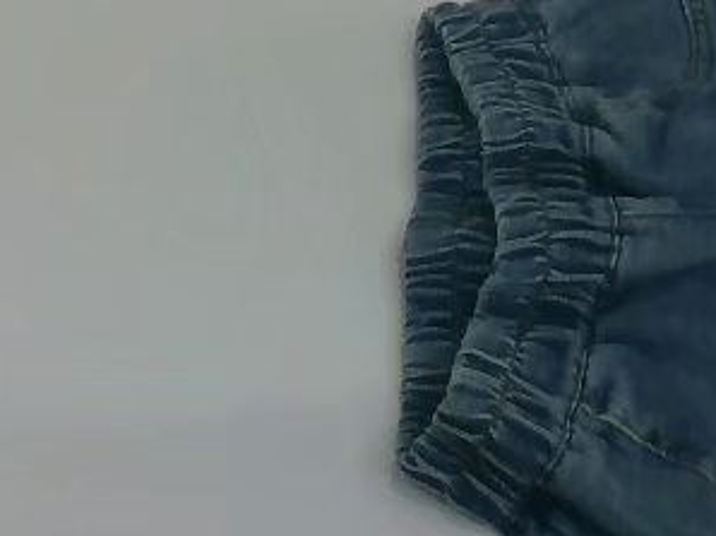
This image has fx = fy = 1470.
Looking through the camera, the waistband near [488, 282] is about 50.6 centimetres away.
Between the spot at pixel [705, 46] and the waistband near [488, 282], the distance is 16.4 centimetres.
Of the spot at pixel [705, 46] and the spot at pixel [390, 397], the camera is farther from the spot at pixel [705, 46].
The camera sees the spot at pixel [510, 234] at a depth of 51.8 centimetres.
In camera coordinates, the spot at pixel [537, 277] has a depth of 50.8 centimetres.
